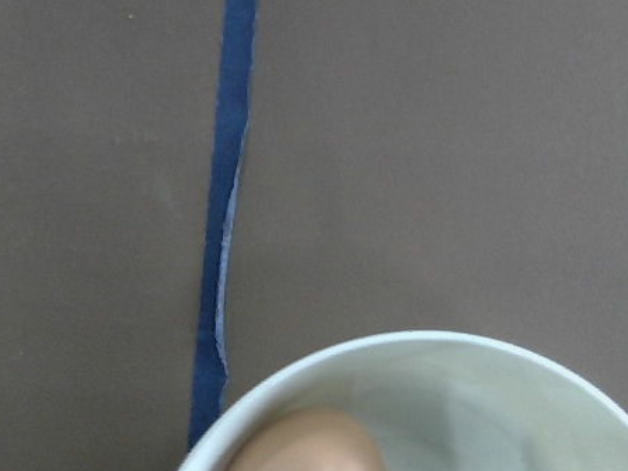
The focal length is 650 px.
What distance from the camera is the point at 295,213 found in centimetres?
19.2

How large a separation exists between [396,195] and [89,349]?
100mm

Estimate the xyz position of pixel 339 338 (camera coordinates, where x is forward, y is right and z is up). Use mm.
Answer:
(188, 8, -30)

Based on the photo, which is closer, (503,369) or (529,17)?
(503,369)

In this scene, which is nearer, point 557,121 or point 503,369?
point 503,369

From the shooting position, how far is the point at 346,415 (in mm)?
170

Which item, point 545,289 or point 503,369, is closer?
point 503,369

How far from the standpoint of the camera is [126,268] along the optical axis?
191 millimetres

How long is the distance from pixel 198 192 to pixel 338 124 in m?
0.046

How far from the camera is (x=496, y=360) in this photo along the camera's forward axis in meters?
0.158

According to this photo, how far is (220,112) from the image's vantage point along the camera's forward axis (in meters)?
0.196

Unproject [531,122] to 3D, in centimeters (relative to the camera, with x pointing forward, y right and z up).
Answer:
(19.5, 6.5, 3.4)

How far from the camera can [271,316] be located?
18.9 centimetres

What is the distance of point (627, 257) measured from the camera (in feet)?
0.622

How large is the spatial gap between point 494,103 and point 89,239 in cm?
12.7

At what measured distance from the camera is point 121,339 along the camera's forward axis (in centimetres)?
18.9

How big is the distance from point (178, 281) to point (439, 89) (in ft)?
0.316

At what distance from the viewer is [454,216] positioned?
19.2 centimetres

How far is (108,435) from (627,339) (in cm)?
15.2

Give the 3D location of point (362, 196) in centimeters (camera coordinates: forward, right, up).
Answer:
(19.3, 1.4, 1.1)

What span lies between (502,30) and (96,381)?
0.159 meters
